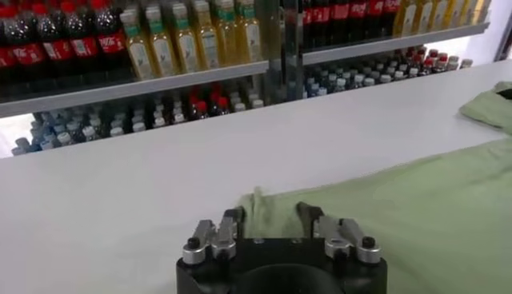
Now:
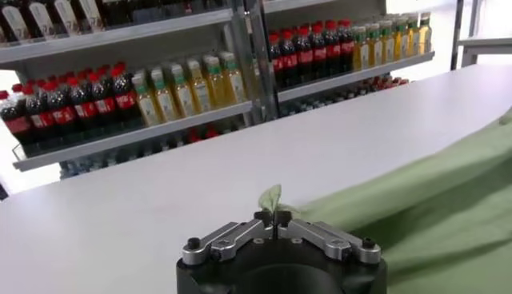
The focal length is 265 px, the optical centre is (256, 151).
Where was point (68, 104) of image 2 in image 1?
[34, 40]
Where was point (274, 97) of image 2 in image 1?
[299, 61]
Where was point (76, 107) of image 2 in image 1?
[45, 45]
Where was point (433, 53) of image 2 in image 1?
[487, 24]
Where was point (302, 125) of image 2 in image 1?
[360, 113]
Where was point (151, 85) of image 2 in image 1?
[145, 26]
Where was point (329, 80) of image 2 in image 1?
[362, 45]
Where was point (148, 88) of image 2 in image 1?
[141, 30]
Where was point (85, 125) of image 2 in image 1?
[58, 69]
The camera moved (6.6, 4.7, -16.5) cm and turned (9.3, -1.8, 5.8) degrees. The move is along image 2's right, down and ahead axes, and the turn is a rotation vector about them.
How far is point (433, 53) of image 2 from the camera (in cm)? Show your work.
Match in image 1: (487, 24)
Lens distortion: small
With the camera's turn undone = (487, 24) rotated by (-9.3, 1.8, -5.8) degrees = (474, 49)
Parallax in x = 474 - 433 = 41 px
Pixels from centre = 474 - 256 = 218 px
Depth = (focal length * move right - pixels from centre * move ahead) / parallax = (265 * 6.6 - 218 * (-16.5)) / 41 = (1749 - (-3597)) / 41 = 5346 / 41 = 130.4 cm
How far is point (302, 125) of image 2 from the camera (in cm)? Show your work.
Match in image 1: (360, 113)
Lens distortion: small
With the camera's turn undone = (360, 113) rotated by (-9.3, 1.8, -5.8) degrees = (366, 145)
Parallax in x = 366 - 302 = 64 px
Pixels from centre = 366 - 256 = 110 px
Depth = (focal length * move right - pixels from centre * move ahead) / parallax = (265 * 6.6 - 110 * (-16.5)) / 64 = (1749 - (-1815)) / 64 = 3564 / 64 = 55.7 cm
